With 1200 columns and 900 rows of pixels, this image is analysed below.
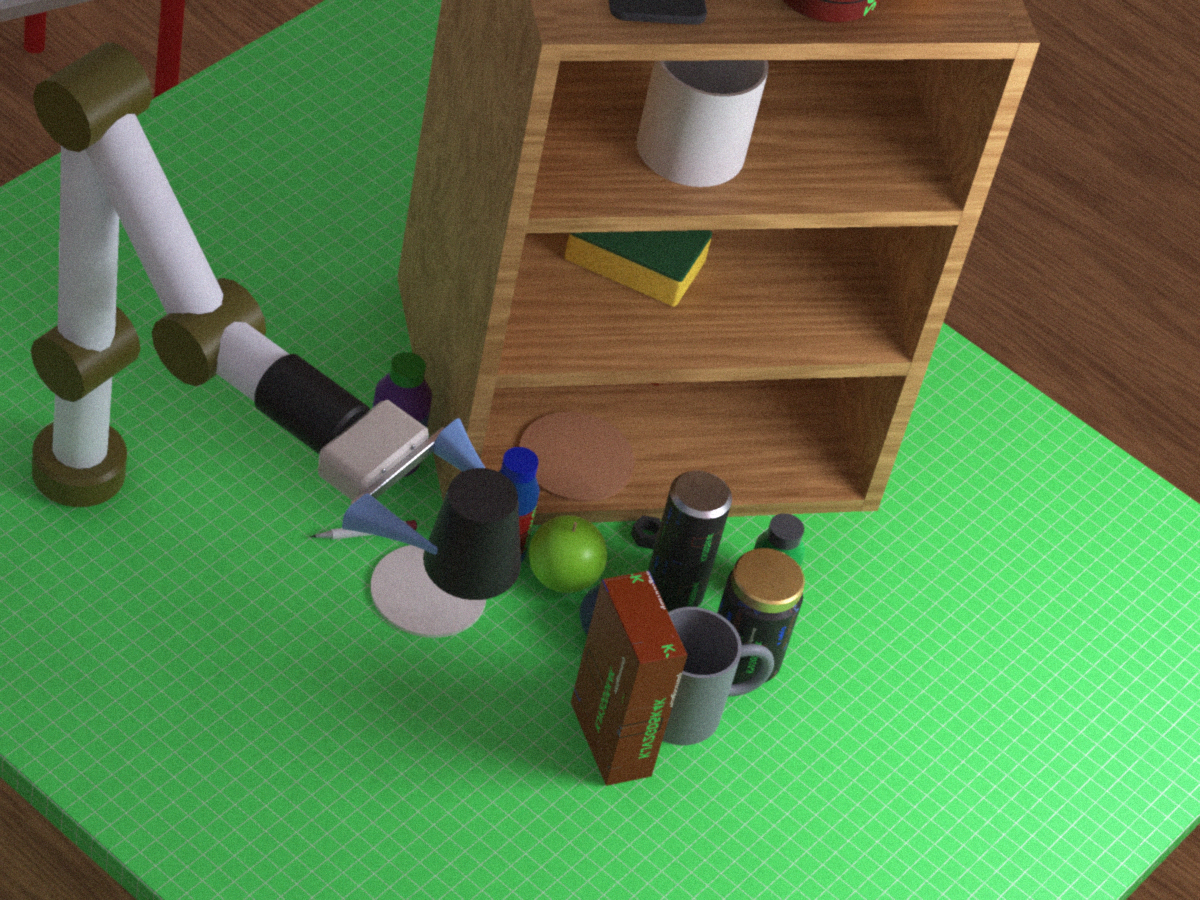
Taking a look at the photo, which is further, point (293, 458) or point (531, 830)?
point (293, 458)

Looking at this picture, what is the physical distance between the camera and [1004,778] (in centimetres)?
263.9

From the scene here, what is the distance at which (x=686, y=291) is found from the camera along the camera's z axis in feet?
8.813

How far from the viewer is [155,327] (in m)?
2.441

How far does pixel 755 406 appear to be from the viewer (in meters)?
2.860

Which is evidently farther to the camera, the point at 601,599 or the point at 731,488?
the point at 731,488

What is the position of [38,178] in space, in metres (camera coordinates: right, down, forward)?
(-0.525, -0.254, 2.930)

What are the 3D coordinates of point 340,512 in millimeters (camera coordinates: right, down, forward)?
(-225, 54, 2716)

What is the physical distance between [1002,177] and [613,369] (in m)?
1.812

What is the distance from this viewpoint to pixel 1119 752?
8.785 ft

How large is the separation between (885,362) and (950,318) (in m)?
1.459

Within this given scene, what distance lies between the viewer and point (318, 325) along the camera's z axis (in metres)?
2.861

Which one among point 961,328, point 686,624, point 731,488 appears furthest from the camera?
point 961,328

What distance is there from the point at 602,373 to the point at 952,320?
61.81 inches

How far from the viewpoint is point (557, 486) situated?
275.0 centimetres

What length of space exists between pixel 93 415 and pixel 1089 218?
2018mm

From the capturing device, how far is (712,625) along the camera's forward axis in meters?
2.596
